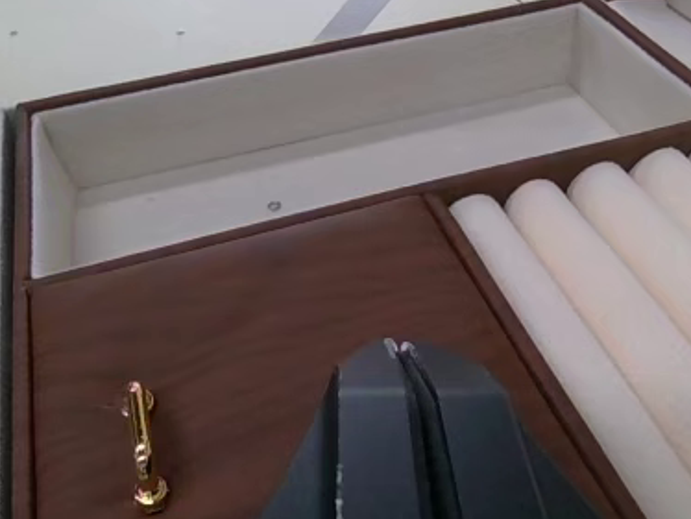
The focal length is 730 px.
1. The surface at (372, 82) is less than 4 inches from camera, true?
No.
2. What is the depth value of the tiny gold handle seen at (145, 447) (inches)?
4 inches.
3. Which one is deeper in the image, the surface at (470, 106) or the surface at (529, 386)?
The surface at (470, 106).
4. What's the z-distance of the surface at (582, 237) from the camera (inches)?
6 inches.
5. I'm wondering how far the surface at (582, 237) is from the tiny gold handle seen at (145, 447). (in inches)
4 inches.
